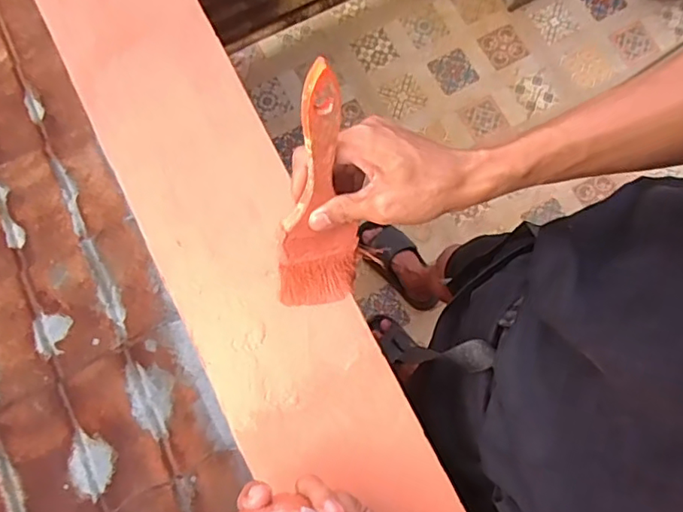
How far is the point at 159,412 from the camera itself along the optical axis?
155.4 cm

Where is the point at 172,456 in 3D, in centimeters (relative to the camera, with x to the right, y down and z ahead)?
(-44.9, 53.3, 151.1)

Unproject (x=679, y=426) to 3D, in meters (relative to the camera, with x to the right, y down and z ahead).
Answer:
(0.151, 0.076, 0.254)

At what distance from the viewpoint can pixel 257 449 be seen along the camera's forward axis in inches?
17.38

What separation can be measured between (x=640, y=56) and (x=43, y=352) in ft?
6.225

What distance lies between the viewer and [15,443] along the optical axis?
153.3cm

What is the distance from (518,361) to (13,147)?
1982mm

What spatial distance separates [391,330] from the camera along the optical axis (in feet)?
4.652

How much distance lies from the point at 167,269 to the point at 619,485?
356mm

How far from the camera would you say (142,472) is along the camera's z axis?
149.5cm

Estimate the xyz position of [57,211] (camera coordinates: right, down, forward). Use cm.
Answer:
(-91.5, -14.4, 183.1)

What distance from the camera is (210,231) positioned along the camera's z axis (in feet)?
1.572

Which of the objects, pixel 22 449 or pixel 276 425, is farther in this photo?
pixel 22 449

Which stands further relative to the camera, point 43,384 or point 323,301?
point 43,384

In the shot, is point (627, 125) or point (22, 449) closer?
point (627, 125)

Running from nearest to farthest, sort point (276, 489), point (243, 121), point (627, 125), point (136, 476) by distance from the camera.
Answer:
point (627, 125), point (276, 489), point (243, 121), point (136, 476)

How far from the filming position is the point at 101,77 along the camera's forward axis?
1.677 feet

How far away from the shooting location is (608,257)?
1.217ft

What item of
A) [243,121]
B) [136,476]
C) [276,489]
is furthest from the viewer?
[136,476]

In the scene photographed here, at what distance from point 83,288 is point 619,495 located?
1.690 metres

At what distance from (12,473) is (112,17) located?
1427 mm

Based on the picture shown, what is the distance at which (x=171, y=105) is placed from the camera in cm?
51.2

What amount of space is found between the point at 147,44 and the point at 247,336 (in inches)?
11.15
